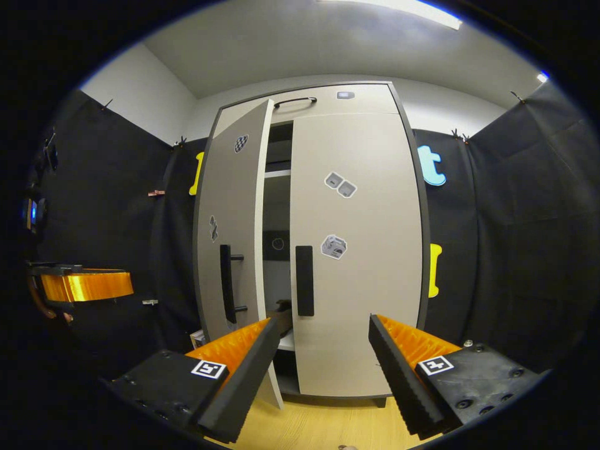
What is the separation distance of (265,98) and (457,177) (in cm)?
106.7

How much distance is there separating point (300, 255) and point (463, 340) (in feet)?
3.98

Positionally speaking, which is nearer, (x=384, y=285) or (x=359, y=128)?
(x=384, y=285)

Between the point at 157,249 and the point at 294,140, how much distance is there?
43.57 inches

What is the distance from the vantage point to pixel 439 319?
2.551 feet

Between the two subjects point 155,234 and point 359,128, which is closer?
point 359,128

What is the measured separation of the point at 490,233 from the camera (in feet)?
2.30

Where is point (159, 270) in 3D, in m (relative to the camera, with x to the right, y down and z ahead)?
(-0.872, 0.300, 0.976)

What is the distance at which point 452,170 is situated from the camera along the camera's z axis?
86.6 cm

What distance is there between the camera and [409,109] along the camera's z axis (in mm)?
1097

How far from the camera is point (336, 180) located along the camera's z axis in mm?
373

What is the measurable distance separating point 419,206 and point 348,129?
24.0cm

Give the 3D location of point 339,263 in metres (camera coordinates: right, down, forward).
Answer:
(0.071, 0.079, 0.350)

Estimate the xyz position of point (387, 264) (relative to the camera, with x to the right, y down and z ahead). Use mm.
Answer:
(158, 81, 331)

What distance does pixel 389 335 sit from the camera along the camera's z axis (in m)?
0.10

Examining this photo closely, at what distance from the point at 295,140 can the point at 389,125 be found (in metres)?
0.21

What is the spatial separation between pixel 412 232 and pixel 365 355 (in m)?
0.30

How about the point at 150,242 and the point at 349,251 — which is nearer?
the point at 349,251

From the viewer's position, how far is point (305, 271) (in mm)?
356

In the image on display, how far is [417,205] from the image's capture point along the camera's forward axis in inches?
13.11

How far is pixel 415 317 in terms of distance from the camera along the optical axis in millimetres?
299
